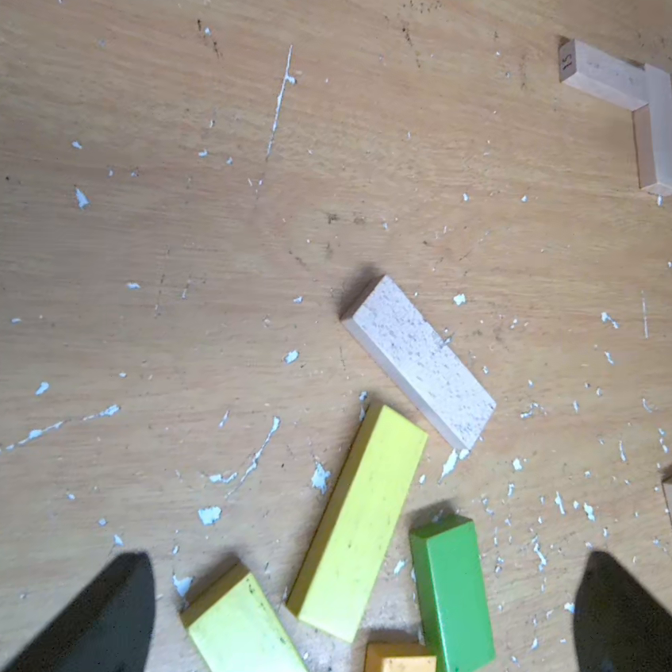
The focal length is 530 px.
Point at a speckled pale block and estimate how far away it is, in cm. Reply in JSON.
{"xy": [384, 323], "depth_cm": 25.7}
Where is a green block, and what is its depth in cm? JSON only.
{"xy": [447, 561], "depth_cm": 25.1}
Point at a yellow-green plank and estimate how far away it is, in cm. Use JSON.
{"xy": [342, 564], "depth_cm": 22.8}
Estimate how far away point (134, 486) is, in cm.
20.8
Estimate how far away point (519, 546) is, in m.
0.290
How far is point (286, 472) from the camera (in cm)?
23.7
